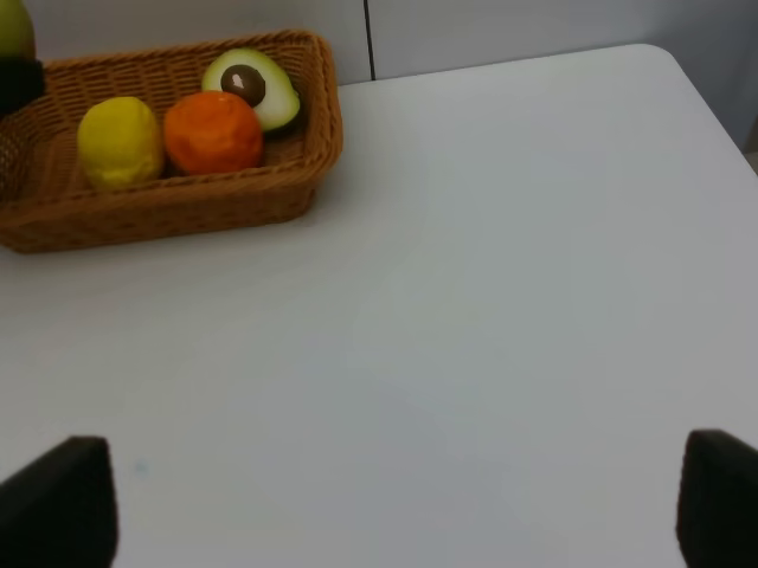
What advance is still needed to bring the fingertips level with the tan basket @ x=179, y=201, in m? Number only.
0.375
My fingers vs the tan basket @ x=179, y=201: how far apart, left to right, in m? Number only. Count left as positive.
+0.138
